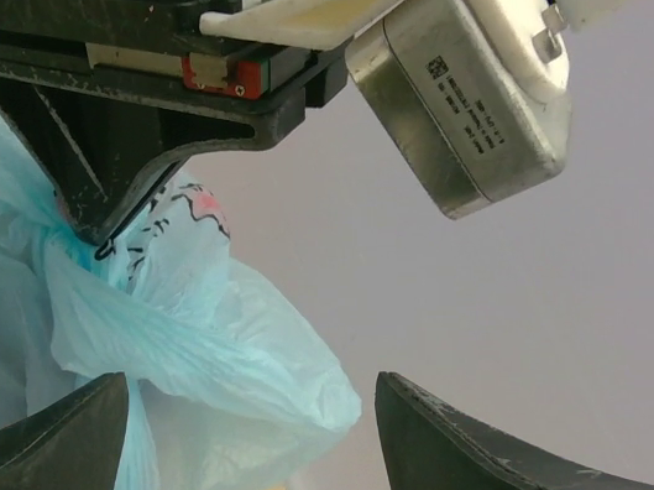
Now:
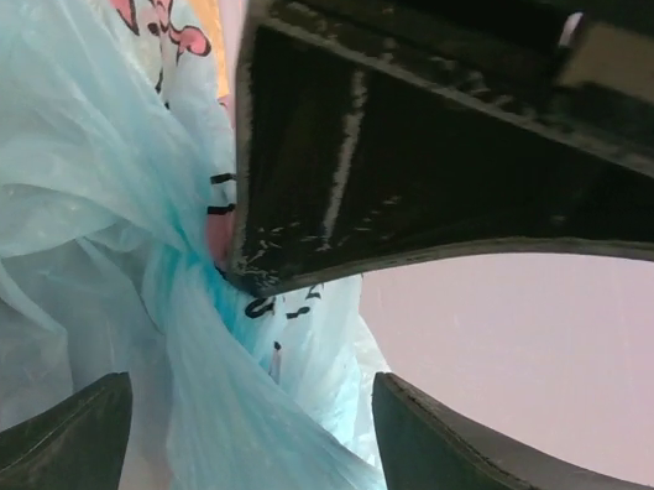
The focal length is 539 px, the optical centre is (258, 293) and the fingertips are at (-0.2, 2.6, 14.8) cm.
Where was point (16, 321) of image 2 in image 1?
out of view
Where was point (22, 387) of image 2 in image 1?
out of view
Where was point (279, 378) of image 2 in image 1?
[133, 292]
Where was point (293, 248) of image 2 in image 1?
[93, 204]
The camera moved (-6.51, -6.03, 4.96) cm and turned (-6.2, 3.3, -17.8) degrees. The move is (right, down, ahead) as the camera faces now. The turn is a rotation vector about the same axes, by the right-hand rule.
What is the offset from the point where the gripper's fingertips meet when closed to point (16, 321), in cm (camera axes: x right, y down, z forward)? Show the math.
Same point in image 1: out of view, so can't triangulate
Depth: about 16.1 cm
Right of the camera = (x - centre x) * depth / focal length = (16 - 258) * 16.1 / 539 = -7.2 cm
Down from the camera = (y - centre y) * depth / focal length = (321 - 293) * 16.1 / 539 = 0.8 cm
From the fingertips = (right, down, depth) - fingertips = (-7.2, 0.8, 16.1) - (-0.2, 2.6, 14.8) = (-7.0, -1.8, 1.3) cm
Between the fingers? no
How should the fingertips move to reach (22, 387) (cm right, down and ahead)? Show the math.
Same point in image 1: out of view, so can't triangulate
Depth: about 16.1 cm
Right of the camera = (x - centre x) * depth / focal length = (22 - 258) * 16.1 / 539 = -7.0 cm
Down from the camera = (y - centre y) * depth / focal length = (387 - 293) * 16.1 / 539 = 2.8 cm
From the fingertips = (right, down, depth) - fingertips = (-7.0, 2.8, 16.1) - (-0.2, 2.6, 14.8) = (-6.8, 0.2, 1.3) cm
Between the fingers? no
